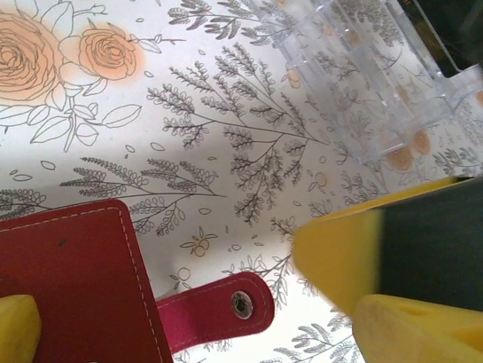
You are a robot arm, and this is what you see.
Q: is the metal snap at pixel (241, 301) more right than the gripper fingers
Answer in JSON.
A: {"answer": true}
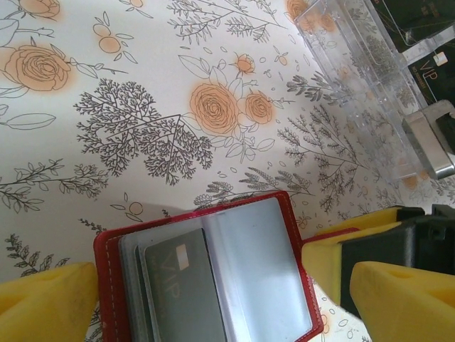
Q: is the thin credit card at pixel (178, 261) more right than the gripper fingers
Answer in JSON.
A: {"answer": false}
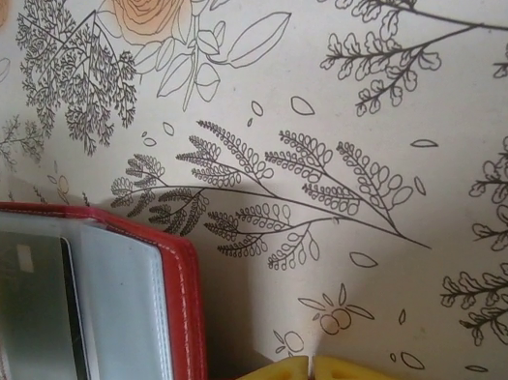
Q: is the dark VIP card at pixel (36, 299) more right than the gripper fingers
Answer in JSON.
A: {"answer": false}
